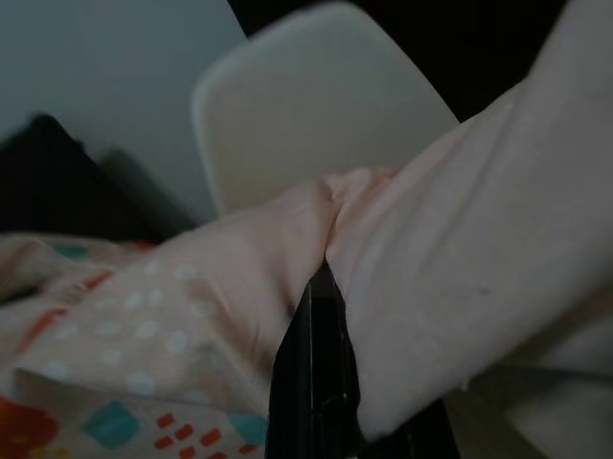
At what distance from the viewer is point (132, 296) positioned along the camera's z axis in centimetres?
10.9

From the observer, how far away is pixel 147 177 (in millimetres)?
834

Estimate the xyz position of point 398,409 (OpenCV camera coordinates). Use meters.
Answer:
(0.015, 0.029, 0.061)

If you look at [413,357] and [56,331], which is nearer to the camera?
[413,357]

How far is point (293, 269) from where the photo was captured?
0.337 ft

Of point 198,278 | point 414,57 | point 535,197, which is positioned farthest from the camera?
point 414,57

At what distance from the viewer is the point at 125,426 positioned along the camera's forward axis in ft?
0.40

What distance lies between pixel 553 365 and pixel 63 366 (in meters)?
0.11

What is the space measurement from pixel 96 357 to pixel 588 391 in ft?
0.37

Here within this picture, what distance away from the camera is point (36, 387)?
0.370 feet

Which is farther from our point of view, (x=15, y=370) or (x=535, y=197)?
(x=15, y=370)

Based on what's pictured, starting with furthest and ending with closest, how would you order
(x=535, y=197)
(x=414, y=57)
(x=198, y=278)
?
1. (x=414, y=57)
2. (x=198, y=278)
3. (x=535, y=197)

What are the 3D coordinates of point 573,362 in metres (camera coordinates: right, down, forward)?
(0.046, 0.024, 0.066)

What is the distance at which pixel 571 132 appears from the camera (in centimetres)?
5.1

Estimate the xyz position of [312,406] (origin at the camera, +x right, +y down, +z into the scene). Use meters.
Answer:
(0.001, 0.029, 0.063)

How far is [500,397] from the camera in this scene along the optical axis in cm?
8.2

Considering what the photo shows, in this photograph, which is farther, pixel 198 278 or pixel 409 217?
pixel 198 278

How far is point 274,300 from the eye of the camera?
0.10 metres

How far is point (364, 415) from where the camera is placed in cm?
6.5

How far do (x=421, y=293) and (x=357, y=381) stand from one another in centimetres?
1.9

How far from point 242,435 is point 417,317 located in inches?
3.83
